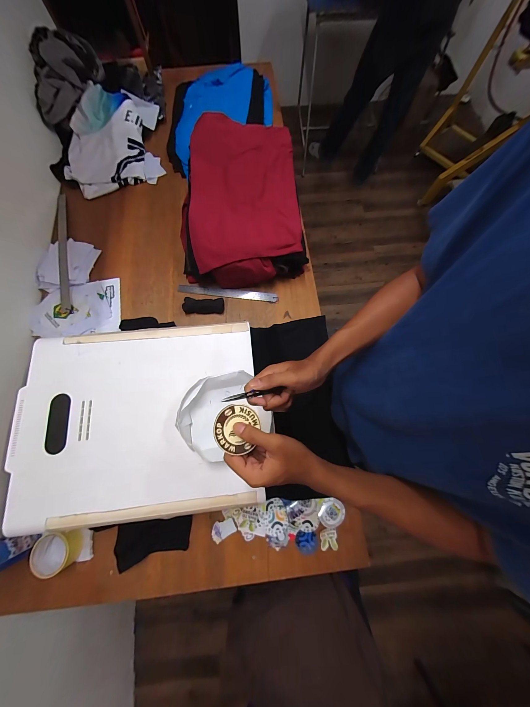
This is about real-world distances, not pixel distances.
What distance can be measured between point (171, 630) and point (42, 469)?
1.363 metres

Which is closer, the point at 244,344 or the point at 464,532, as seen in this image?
the point at 464,532

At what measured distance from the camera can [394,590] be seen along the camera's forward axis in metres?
1.200

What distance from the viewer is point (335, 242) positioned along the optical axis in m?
1.830

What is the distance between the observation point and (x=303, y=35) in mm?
1741

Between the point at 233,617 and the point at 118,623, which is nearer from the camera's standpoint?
the point at 233,617

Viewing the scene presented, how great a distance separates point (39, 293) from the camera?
0.789m

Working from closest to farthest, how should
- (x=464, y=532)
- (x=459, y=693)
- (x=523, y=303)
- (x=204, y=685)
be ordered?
(x=523, y=303) → (x=464, y=532) → (x=459, y=693) → (x=204, y=685)

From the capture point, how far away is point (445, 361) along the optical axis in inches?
10.92

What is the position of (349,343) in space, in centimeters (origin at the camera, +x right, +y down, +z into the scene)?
(14.0, -1.6, 40.4)

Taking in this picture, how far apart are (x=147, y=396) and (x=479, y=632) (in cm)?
191.9

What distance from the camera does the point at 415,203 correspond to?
6.367 ft

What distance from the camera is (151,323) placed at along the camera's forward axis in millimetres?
744

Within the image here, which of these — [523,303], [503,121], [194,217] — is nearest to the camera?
[523,303]

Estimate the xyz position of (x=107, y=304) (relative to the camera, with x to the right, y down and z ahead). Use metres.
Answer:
(-0.502, -0.155, 0.773)

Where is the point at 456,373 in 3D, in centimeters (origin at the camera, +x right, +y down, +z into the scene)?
(20.8, 2.2, 26.3)

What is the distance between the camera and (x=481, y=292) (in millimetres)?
242

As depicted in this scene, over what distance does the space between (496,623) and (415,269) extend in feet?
6.183

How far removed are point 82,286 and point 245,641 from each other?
3.933 feet

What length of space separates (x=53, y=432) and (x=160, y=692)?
156.5 cm

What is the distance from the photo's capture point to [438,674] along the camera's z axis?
1048 millimetres

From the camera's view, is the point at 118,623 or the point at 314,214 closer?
the point at 118,623

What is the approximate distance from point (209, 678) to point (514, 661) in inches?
56.81
